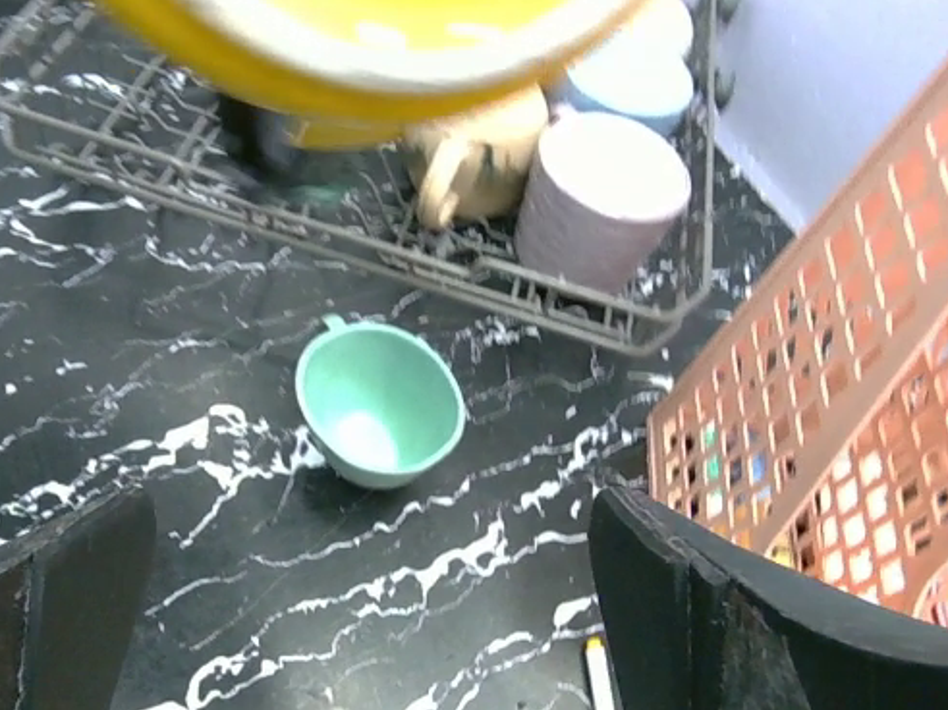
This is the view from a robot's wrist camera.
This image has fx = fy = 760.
> Which is positioned farther from the gripper's fingertips, the orange perforated organizer near (844, 433) or the teal cup near (381, 400)?
[A] the teal cup [B] the orange perforated organizer
A
> Which way, left or right, should the orange perforated organizer near (844, 433) be dragged across the image to reach the bright yellow cup near (346, 33)?
[A] left [B] right
A
> If the bright yellow cup near (346, 33) were slid to the teal cup near (381, 400), which way would it move in the image, down or up?
[A] up [B] down
B
> If the gripper picked up the teal cup near (381, 400), would it bring it closer to the camera or farther from the camera to place it at the bright yellow cup near (346, 33)?
[A] closer [B] farther
A
